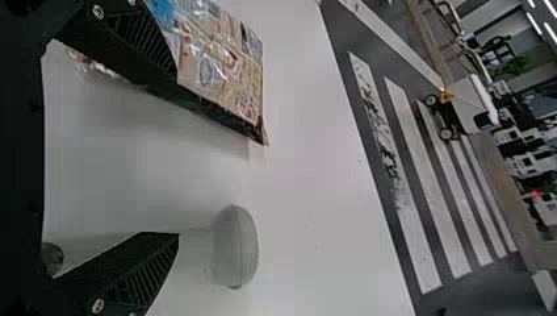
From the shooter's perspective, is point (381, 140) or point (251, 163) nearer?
point (251, 163)

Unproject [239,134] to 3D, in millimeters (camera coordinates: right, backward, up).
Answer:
(-55, -361, 27)

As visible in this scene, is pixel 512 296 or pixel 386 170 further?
pixel 512 296

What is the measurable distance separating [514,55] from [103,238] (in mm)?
15543

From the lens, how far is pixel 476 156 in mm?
5441

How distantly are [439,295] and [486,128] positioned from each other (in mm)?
2738

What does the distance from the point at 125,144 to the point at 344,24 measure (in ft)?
10.934

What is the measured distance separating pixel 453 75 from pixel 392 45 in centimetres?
323.5

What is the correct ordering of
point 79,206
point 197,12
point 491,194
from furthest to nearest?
point 491,194, point 197,12, point 79,206

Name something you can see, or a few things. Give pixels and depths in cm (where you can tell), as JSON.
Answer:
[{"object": "scanner", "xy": [235, 248]}, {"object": "beige bag", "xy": [226, 65], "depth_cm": 30.6}]

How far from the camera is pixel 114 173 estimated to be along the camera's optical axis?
0.792 ft

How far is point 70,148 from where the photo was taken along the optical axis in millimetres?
226

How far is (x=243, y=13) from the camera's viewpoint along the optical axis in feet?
1.571

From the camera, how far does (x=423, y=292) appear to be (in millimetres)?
2075

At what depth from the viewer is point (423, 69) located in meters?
5.185

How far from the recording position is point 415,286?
203.3cm

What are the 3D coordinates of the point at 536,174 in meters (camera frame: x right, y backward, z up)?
(6.577, -7.335, -0.459)

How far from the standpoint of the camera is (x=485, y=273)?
10.580 ft
